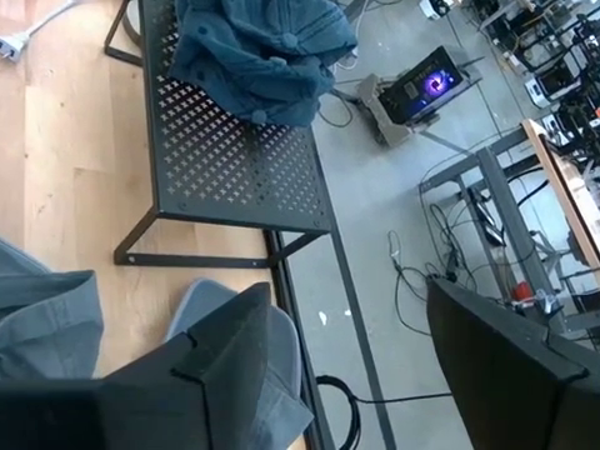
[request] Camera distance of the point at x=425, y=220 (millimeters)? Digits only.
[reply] 2754
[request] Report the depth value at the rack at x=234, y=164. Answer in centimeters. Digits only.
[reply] 43.8
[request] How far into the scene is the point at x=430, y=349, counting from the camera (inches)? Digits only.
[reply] 86.3
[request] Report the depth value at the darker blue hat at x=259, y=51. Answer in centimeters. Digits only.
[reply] 39.7
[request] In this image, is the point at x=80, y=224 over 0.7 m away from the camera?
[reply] no
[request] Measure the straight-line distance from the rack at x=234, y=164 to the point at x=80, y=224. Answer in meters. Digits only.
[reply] 0.179
